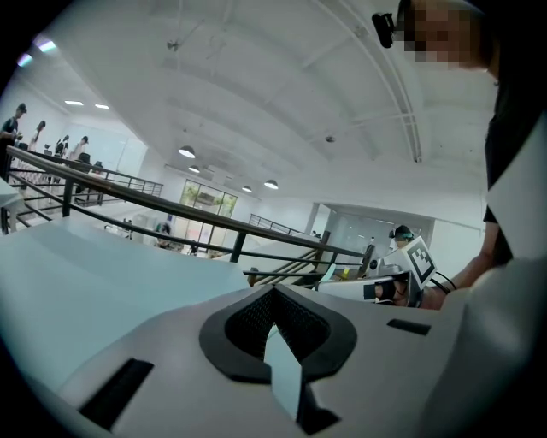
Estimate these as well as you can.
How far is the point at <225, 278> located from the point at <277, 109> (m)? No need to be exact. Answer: 3.8
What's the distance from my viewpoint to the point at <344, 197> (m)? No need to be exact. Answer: 3.6
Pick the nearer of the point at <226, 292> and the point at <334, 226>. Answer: point at <226, 292>
